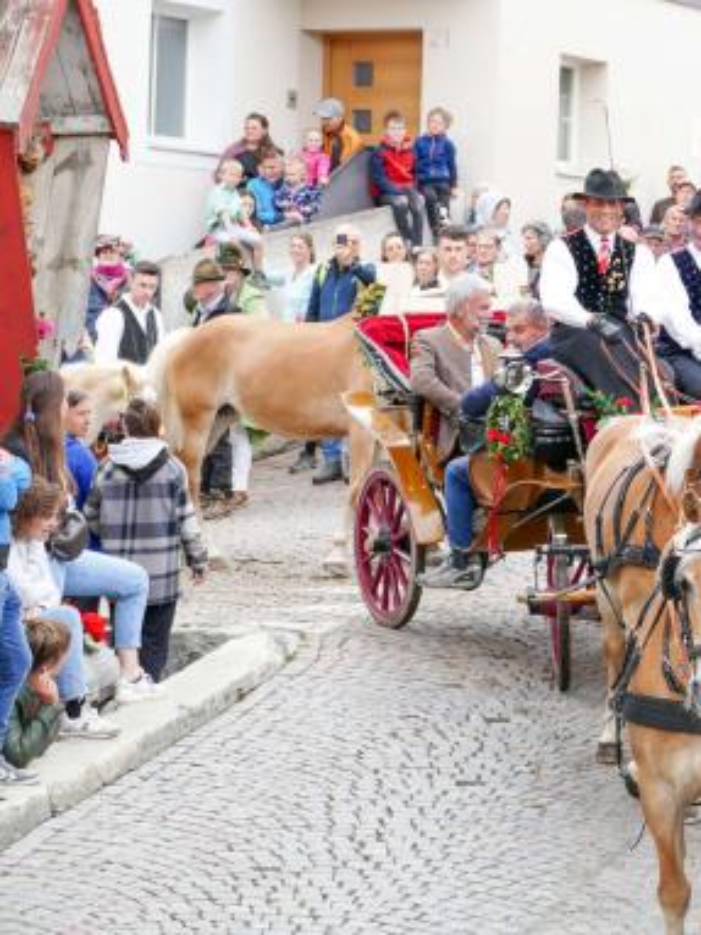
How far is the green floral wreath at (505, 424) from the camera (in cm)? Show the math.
Edge pixels: (507, 393), (507, 464)
Real size ≈ 36.1 cm
Size in pixels = 464 - 393 = 71 px
Focal length ≈ 2460 px
Depth = focal length × real size / size in pixels = 2460 × 36.1 / 71 = 1250.8 cm
